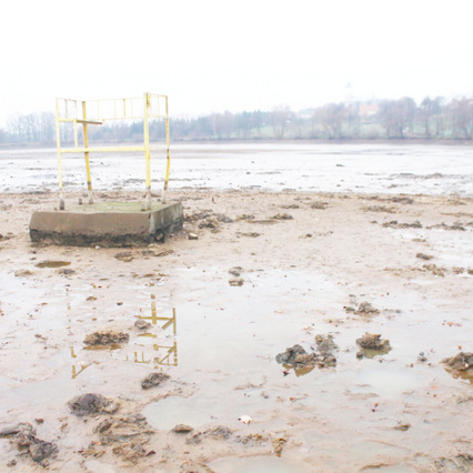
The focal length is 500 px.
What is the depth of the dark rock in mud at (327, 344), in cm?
471.9
